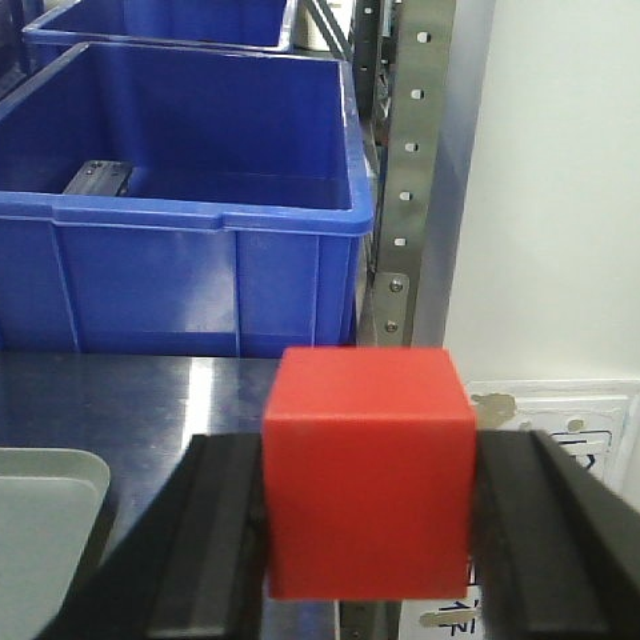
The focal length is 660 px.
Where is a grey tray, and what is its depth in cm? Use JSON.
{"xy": [18, 507], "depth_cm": 39.2}
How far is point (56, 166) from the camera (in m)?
0.747
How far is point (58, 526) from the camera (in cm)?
38.0
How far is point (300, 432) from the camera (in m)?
0.101
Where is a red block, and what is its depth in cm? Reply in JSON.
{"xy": [371, 427], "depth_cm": 10.1}
